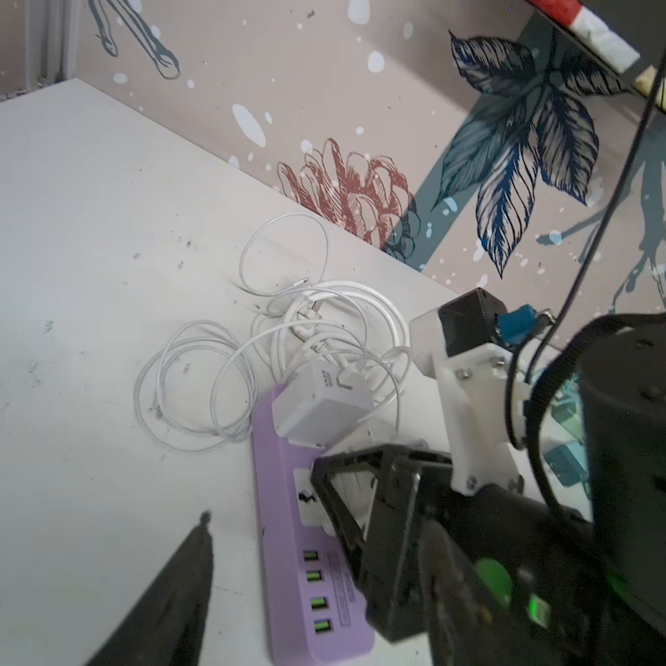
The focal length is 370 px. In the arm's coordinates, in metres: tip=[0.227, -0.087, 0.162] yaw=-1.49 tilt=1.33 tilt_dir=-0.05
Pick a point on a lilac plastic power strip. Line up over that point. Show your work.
Lilac plastic power strip: pixel (321, 630)
Where the gripper would land: (161, 652)
Offset right in the picture ≈ 0.075 m
Offset up in the picture ≈ 0.009 m
Picture right, in the arm's axes = (cos(yaw), sin(yaw)) = (cos(-1.49), sin(-1.49)) = (0.081, -0.997)
Picture up, in the arm's axes = (-sin(yaw), cos(yaw)) = (0.997, 0.081)
Move = offset right · picture right + offset up · picture up = 0.075 · (0.081, -0.997) + 0.009 · (0.997, 0.081) = (0.015, -0.074) m
New position = tip + move = (0.227, -0.087) + (0.015, -0.074) = (0.242, -0.161) m
Length of the move = √(0.015² + (-0.074)²) = 0.076 m
Already lined up (within 0.02 m)? 0.076 ≥ 0.02, so no
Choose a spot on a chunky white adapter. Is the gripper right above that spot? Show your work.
Chunky white adapter: pixel (317, 408)
Where the gripper would land: (161, 652)
Offset right in the picture ≈ 0.051 m
Offset up in the picture ≈ 0.109 m
Picture right, in the arm's axes = (cos(yaw), sin(yaw)) = (cos(-1.49), sin(-1.49)) = (0.081, -0.997)
Picture up, in the arm's axes = (-sin(yaw), cos(yaw)) = (0.997, 0.081)
Move = offset right · picture right + offset up · picture up = 0.051 · (0.081, -0.997) + 0.109 · (0.997, 0.081) = (0.113, -0.042) m
New position = tip + move = (0.227, -0.087) + (0.113, -0.042) = (0.340, -0.129) m
Length of the move = √(0.113² + (-0.042)²) = 0.121 m
Lined up (within 0.02 m)? 0.121 ≥ 0.02, so no
